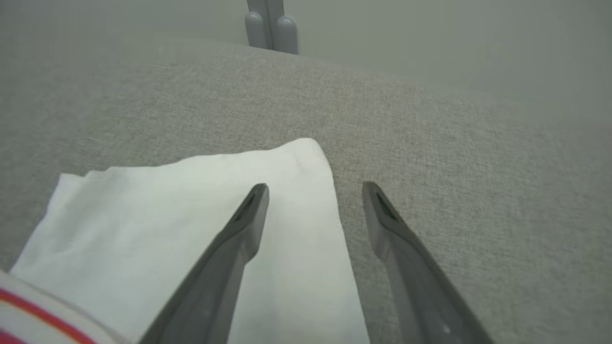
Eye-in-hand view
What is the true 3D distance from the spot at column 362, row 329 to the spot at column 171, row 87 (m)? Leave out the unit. 0.203
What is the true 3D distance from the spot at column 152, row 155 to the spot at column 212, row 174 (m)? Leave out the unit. 0.043
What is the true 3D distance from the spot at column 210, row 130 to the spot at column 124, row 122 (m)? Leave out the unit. 0.061
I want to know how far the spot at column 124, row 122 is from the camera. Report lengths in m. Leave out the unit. 0.159
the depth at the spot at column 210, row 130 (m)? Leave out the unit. 0.159
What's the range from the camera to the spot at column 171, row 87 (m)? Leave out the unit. 0.183
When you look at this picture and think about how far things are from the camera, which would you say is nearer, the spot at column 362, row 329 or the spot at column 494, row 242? spot at column 362, row 329
